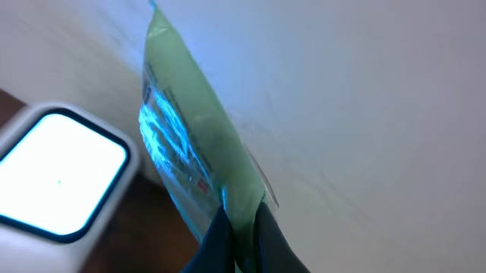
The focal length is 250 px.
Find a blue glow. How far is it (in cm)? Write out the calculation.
Pixel: (59, 167)
Edges: (25, 222), (84, 126)
Apparent size = sqrt((84 - 25)^2 + (222 - 126)^2) = 113 px
Physical size: about 7.6 cm
Depth = focal length * physical size / apparent size = 250 * 7.6 / 113 = 16.8 cm
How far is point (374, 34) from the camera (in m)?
0.19
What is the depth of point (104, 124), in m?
0.21
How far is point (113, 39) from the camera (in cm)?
21.4
